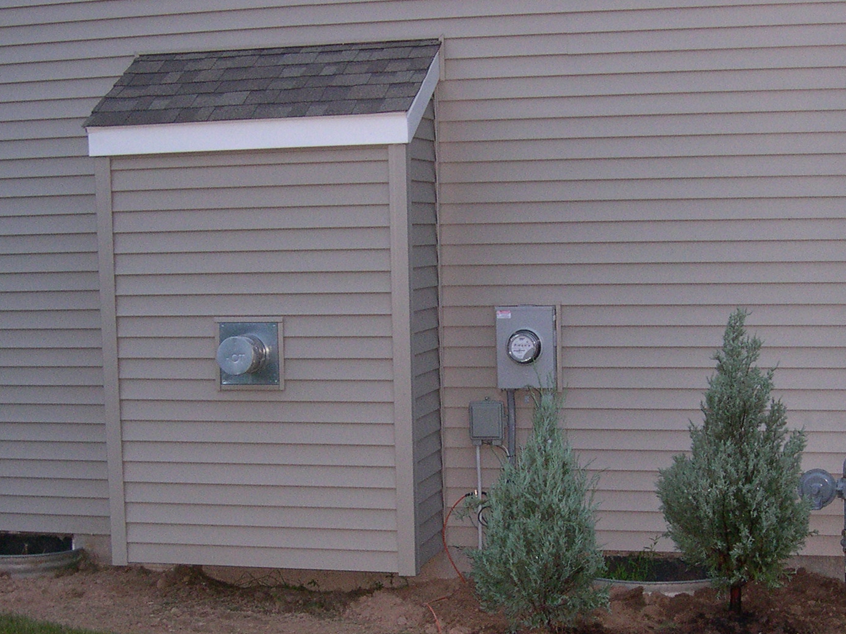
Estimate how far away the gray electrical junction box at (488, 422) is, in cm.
604.3
